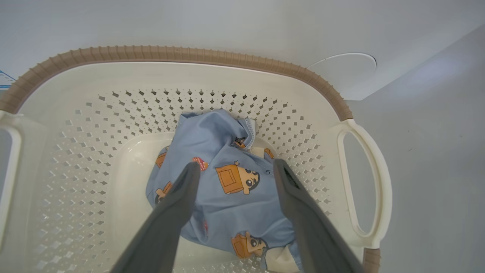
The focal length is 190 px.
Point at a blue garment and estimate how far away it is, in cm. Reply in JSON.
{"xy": [238, 224], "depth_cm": 21.6}
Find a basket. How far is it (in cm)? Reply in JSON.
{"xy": [93, 106], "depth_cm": 18.4}
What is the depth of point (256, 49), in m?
0.201
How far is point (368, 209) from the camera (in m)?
0.313
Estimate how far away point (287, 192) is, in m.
0.082
